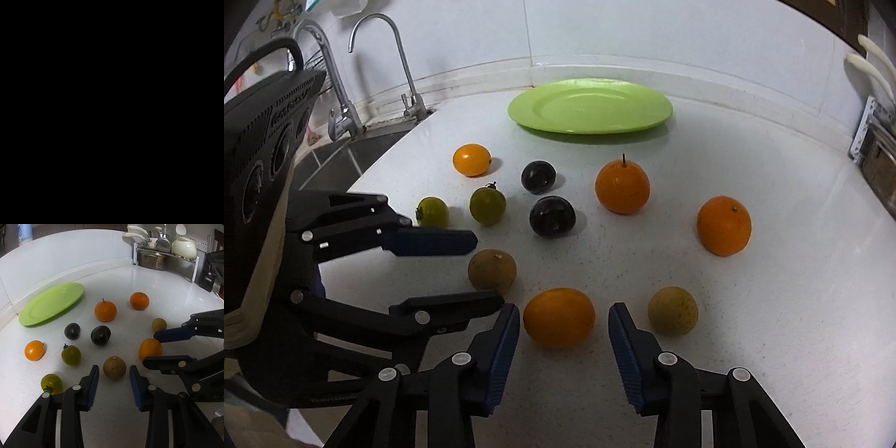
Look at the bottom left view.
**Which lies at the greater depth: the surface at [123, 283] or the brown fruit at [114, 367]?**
the surface at [123, 283]

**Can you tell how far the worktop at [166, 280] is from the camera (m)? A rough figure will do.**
0.38 metres

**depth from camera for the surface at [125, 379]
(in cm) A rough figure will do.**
12 centimetres

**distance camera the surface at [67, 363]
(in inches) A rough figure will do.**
5 inches

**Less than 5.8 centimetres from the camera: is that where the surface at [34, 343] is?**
no

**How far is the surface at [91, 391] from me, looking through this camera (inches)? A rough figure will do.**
3 inches

